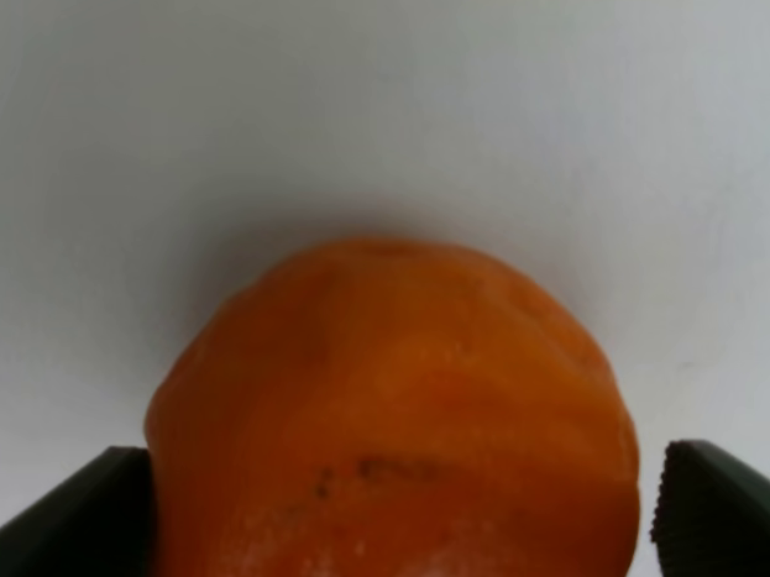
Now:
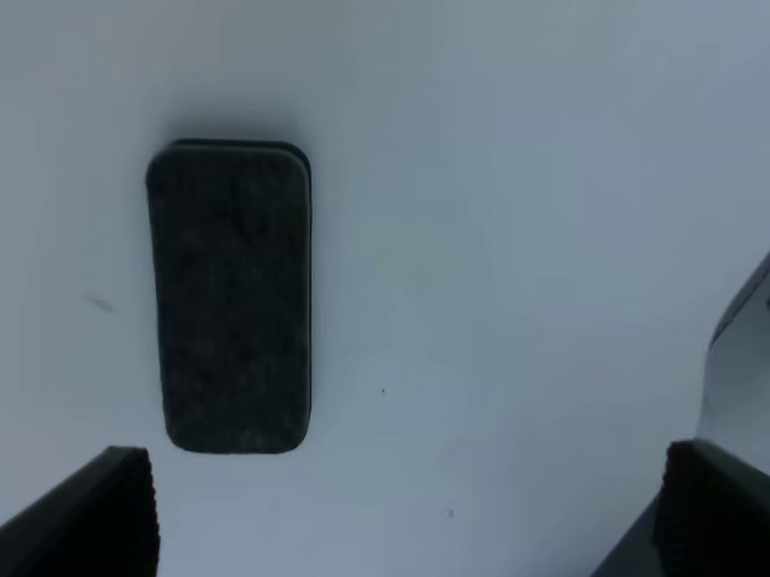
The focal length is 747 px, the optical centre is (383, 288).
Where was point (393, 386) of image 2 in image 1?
out of view
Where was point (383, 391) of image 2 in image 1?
out of view
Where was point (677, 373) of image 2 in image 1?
out of view
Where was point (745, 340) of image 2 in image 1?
out of view
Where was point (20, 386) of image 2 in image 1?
out of view
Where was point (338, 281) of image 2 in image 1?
out of view
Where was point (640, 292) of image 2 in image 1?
out of view
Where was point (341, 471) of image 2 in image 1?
out of view
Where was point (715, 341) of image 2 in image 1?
out of view
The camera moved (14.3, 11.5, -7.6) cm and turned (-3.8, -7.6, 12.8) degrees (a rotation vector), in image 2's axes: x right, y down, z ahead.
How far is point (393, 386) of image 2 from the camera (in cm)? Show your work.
Same point in image 1: out of view, so can't triangulate
Estimated depth ≈ 28.2 cm
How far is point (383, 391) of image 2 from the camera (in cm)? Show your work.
Same point in image 1: out of view, so can't triangulate
Estimated depth ≈ 28.3 cm
